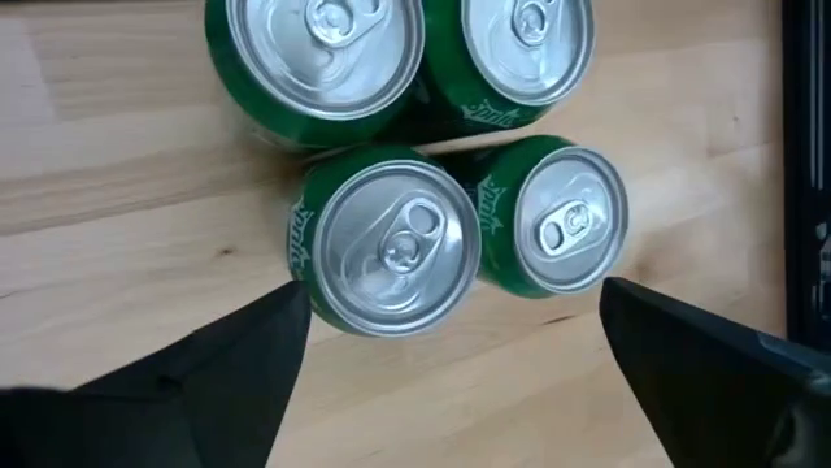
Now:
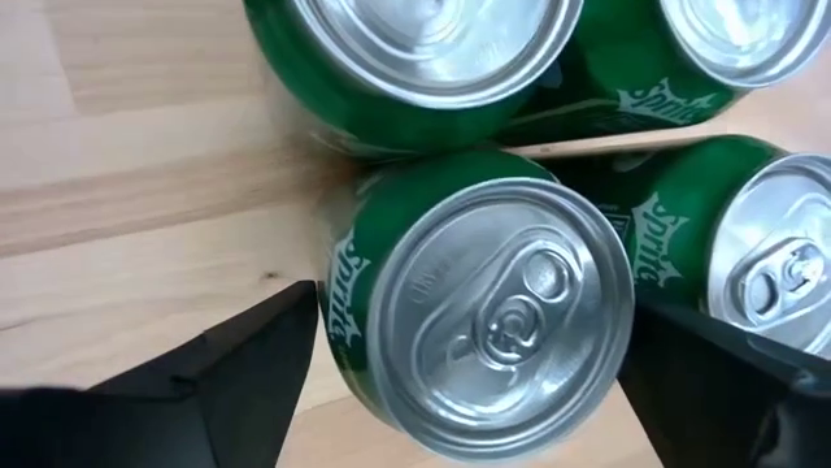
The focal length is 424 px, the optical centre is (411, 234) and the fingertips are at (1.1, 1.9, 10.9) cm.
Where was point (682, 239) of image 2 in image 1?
[503, 202]
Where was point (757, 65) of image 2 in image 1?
[544, 90]
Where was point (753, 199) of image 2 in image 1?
[546, 175]
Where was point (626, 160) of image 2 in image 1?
[481, 152]
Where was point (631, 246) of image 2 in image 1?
[476, 209]
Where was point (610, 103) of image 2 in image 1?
[459, 113]
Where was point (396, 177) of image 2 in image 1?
[326, 165]
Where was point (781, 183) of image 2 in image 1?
[565, 166]
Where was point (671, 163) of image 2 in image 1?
[502, 153]
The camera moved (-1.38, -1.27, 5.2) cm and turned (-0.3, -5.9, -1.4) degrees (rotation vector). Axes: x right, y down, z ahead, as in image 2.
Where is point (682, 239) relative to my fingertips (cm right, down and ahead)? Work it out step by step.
In image 1: (503, 202)
Lens distortion: small
With the camera's turn undone = (503, 202) rotated by (0.3, 5.9, 1.4) degrees = (551, 202)
Shift in x = 551 − 682 = -131 px
Pixels from centre = 551 − 411 = 140 px
Depth = (focal length × move right − pixels from centre × move ahead) / shift = (424 × (-1.38) − 140 × 5.2) / (-131) = (-585.12 − 728) / (-131) = -1313.12 / (-131) = 10.0 cm
Right of the camera = (x − centre x) × depth / focal length = (682 − 411) × 10.0 / 424 = 6.4 cm
Down from the camera = (y − centre y) × depth / focal length = (239 − 234) × 10.0 / 424 = 0.1 cm
From the fingertips = (right, down, depth) − fingertips = (6.4, 0.1, 10.0) − (1.1, 1.9, 10.9) = (5.3, -1.8, -0.9) cm
Would the fingertips close on that exact spot? no
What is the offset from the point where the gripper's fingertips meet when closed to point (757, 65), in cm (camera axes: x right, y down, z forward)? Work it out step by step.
In image 1: (544, 90)
Lens distortion: small
With the camera's turn undone = (544, 90) rotated by (0.3, 5.9, 1.4) degrees = (598, 86)
Shift in x = 598 − 757 = -159 px
Pixels from centre = 598 − 411 = 187 px
Depth = (focal length × move right − pixels from centre × move ahead) / shift = (424 × (-1.38) − 187 × 5.2) / (-159) = (-585.12 − 972.4) / (-159) = -1557.52 / (-159) = 9.8 cm
Right of the camera = (x − centre x) × depth / focal length = (757 − 411) × 9.8 / 424 = 8.0 cm
Down from the camera = (y − centre y) × depth / focal length = (65 − 234) × 9.8 / 424 = -3.9 cm
From the fingertips = (right, down, depth) − fingertips = (8.0, -3.9, 9.8) − (1.1, 1.9, 10.9) = (6.9, -5.8, -1.1) cm
Would the fingertips close on that exact spot? no
